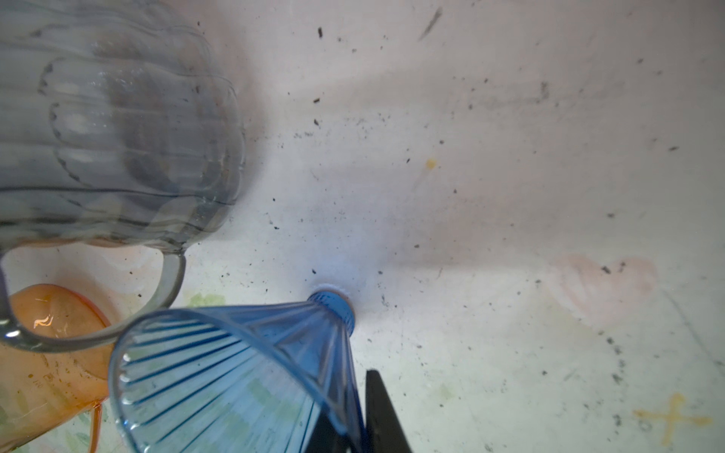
nearer the camera, the point at 273,249 or the point at 564,141: the point at 564,141
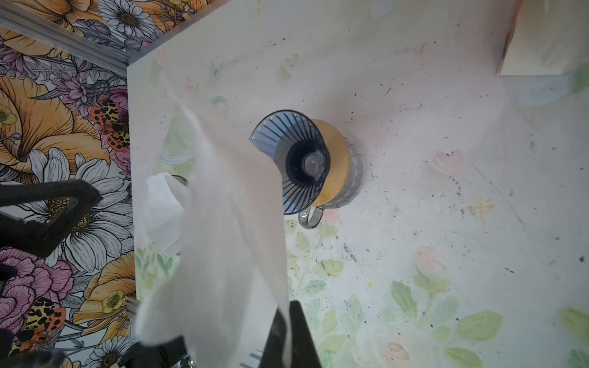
nearer the camera, the point at 529,109 or the point at 84,123: the point at 529,109
